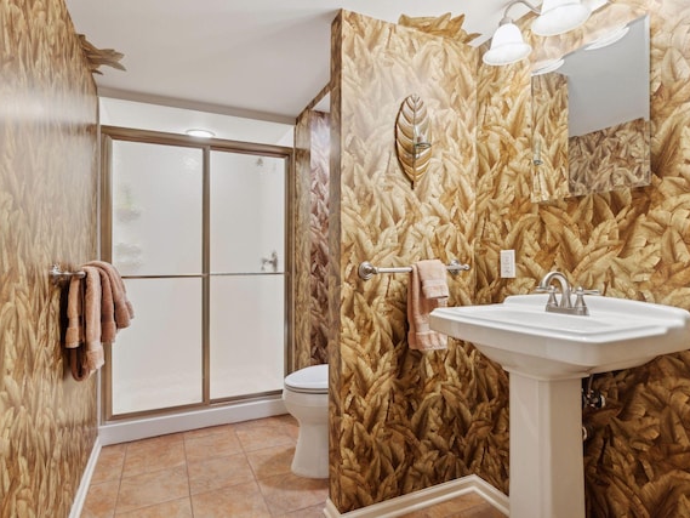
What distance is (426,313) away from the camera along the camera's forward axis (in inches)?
72.3

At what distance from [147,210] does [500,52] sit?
7.49 feet

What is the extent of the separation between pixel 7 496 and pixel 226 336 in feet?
6.31

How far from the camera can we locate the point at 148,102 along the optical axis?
8.38 ft

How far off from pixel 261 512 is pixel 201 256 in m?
1.68

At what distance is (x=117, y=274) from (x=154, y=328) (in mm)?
994

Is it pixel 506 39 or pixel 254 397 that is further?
pixel 254 397

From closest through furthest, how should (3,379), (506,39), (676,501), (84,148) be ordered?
(3,379)
(676,501)
(506,39)
(84,148)

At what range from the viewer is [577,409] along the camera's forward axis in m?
1.40

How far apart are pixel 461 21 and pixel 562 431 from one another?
69.0 inches

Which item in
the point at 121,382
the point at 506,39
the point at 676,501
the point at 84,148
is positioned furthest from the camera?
the point at 121,382

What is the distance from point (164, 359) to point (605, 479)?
255cm

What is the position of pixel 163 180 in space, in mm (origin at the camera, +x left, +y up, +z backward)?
(1251, 541, -2712)

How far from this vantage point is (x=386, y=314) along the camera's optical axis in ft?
6.10

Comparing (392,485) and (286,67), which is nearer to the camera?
(392,485)

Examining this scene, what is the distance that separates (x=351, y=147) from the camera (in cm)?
177

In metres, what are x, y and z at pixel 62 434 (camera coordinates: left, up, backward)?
(1.13, -0.70, -1.56)

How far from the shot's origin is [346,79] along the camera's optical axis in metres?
1.75

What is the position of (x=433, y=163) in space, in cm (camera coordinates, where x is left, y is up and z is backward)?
(-43, 47, -198)

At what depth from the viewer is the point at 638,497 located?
141 cm

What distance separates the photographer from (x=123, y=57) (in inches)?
82.7

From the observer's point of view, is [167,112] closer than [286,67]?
No

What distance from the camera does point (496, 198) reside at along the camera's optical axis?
1.97 meters
